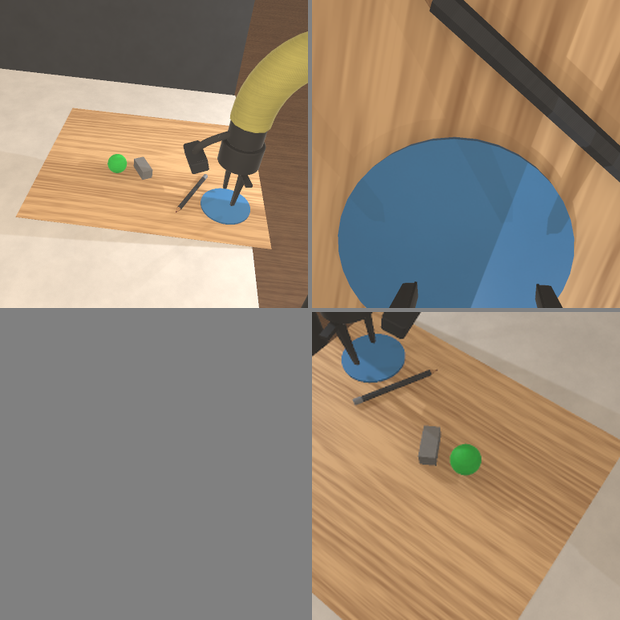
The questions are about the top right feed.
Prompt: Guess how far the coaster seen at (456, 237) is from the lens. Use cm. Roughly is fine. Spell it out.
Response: twelve centimetres

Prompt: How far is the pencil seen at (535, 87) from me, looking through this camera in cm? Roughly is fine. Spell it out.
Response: ten centimetres

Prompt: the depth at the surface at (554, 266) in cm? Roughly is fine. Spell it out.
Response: twelve centimetres

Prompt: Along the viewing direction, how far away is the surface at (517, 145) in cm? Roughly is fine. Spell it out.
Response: twelve centimetres

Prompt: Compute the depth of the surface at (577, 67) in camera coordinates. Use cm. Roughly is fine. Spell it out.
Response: eleven centimetres

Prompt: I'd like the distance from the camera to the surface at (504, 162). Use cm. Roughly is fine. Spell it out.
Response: eleven centimetres

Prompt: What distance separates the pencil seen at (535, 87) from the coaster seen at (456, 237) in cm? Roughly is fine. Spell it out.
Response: seven centimetres

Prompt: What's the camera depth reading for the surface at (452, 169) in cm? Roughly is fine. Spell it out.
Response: eleven centimetres

